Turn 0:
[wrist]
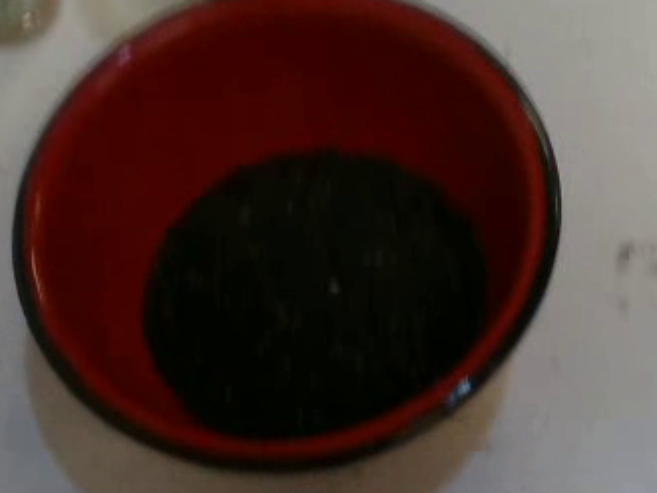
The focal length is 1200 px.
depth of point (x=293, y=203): 383 millimetres
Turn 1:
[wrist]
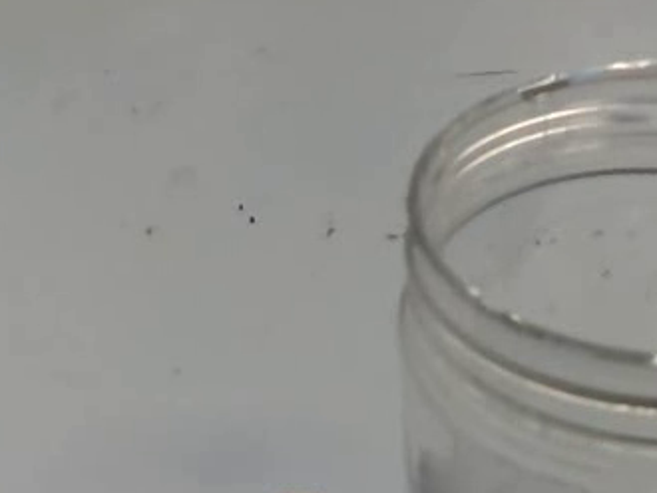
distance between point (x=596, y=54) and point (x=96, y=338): 265 millimetres
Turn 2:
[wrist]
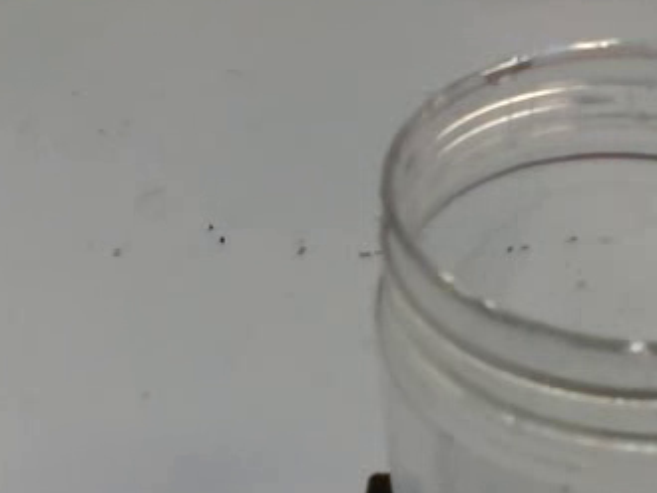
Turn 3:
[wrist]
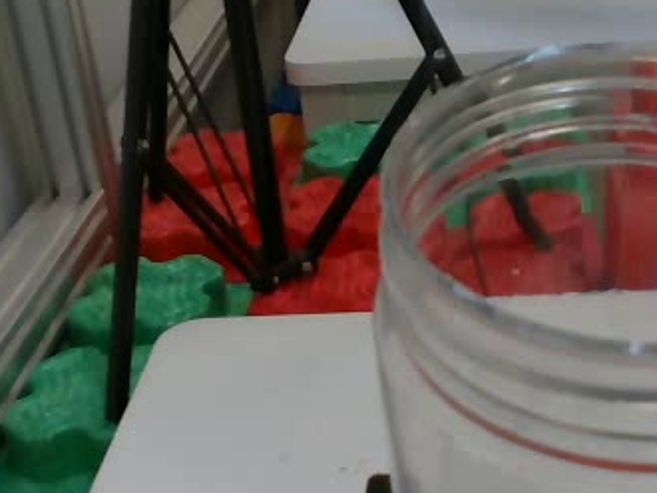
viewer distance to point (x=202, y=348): 810 millimetres
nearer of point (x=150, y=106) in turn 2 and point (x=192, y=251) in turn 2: point (x=192, y=251) in turn 2
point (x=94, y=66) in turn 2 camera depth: 585 millimetres
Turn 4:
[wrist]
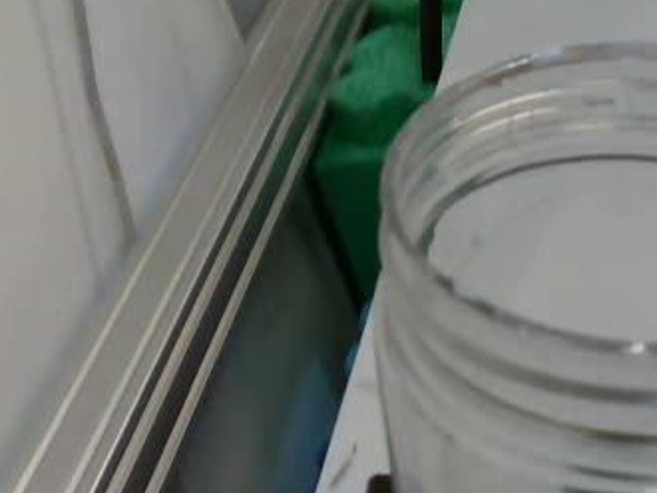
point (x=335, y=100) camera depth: 937 millimetres
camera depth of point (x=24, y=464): 620 millimetres
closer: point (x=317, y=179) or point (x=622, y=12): point (x=622, y=12)
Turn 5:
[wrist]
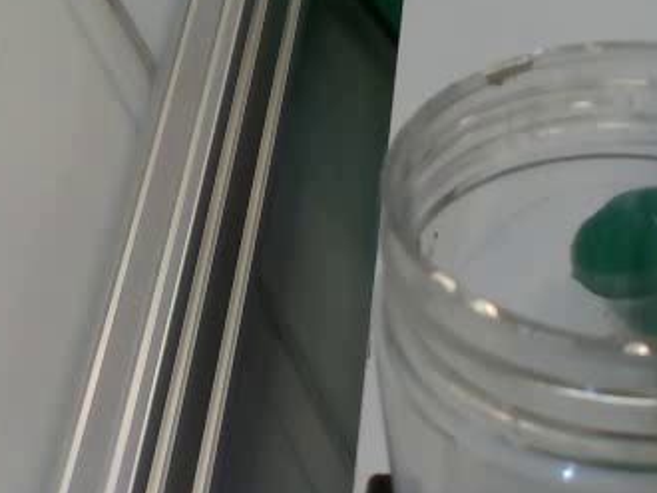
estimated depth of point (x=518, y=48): 535 millimetres
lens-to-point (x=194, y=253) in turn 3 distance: 1104 millimetres
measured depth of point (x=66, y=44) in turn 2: 607 millimetres
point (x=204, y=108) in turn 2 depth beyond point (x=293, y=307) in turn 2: 124 millimetres
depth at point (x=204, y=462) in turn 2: 361 millimetres
